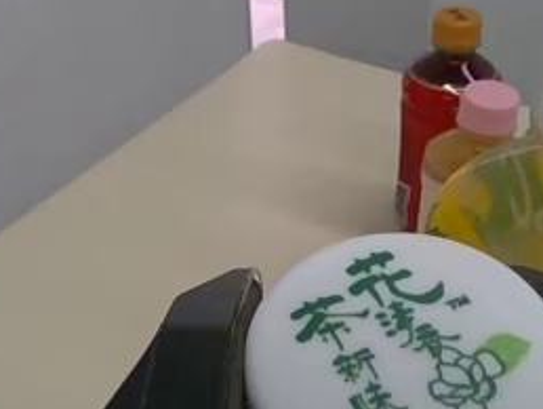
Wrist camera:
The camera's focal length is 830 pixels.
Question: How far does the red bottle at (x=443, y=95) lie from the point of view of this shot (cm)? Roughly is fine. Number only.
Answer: 48

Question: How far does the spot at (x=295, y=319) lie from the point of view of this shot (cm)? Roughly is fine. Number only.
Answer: 8

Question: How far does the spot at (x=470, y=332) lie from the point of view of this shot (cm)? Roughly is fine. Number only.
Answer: 7

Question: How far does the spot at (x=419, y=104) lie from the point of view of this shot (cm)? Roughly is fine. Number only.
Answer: 49

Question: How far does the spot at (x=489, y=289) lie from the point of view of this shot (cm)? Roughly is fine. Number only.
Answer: 8

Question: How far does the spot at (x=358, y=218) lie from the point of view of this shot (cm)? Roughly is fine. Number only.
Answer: 57

